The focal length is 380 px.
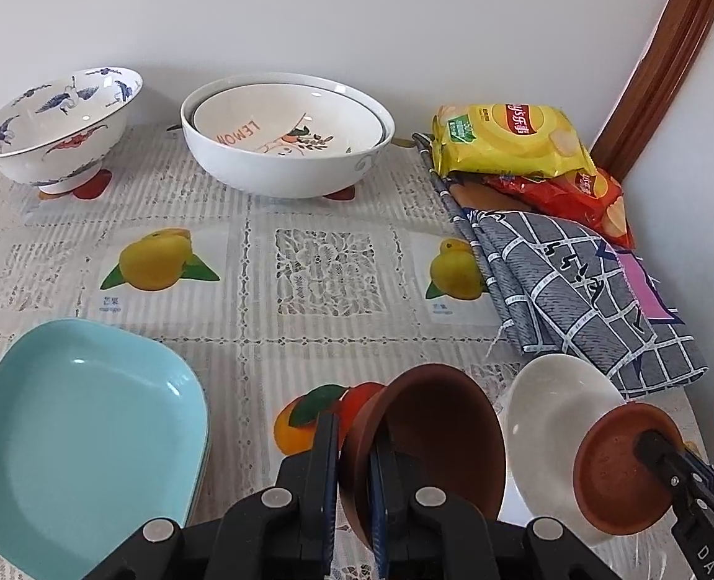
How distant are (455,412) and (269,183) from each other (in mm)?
226

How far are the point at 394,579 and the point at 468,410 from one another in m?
0.08

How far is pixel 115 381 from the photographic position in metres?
0.18

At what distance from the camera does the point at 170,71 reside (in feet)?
1.15

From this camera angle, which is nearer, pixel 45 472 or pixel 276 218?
pixel 45 472

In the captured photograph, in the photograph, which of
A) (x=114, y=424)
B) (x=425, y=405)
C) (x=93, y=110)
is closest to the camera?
(x=425, y=405)

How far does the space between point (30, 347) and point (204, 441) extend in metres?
0.13

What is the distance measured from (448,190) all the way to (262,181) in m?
0.21

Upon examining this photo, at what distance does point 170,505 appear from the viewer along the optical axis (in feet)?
0.51

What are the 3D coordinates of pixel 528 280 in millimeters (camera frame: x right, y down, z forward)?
(133, -9, 277)

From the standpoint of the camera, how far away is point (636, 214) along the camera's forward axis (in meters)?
0.51

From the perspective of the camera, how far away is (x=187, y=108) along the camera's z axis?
295 millimetres

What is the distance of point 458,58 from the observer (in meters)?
0.42

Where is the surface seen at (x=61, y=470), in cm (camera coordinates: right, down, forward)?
(-16.5, 9.6, 14.7)

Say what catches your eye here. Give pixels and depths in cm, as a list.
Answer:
- blue-patterned bowl (57, 125): 30.2 cm
- white plate (553, 404): 22.3 cm
- brown bowl (443, 441): 13.3 cm
- fruit-print tablecloth (324, 267): 29.3 cm

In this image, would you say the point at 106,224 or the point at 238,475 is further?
the point at 106,224

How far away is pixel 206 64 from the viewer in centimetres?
36.0

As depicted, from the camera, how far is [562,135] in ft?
1.17
